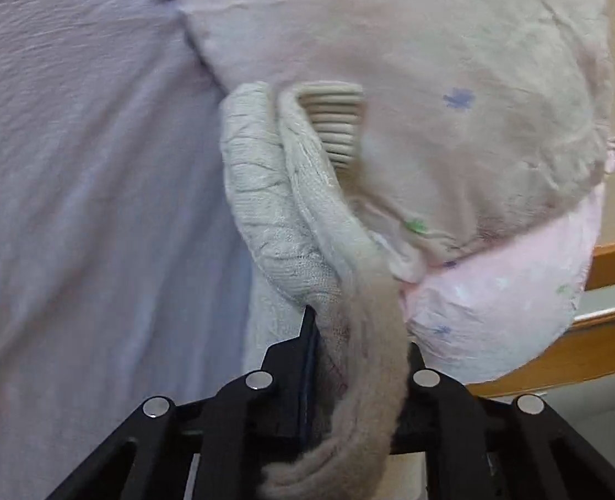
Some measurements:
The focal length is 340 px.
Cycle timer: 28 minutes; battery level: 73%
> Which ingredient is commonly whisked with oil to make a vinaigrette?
Vinegar
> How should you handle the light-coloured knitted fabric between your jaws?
Grip it gently but firmly and lift it slowly so that the knit doesn't snag or stretch.
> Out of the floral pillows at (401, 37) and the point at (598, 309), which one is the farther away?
That's the point at (598, 309).
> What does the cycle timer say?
28 minutes
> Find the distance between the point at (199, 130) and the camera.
Its depth is about 18.0 cm.
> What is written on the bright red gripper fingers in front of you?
The gripper is black, with no visible writing.
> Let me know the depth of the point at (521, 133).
It's roughly 21.7 cm from the lens.
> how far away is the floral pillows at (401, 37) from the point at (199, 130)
It comes to 12.5 cm.
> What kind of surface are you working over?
It looks like a bed or similar soft surface covered with a plain greyish-purple sheet.
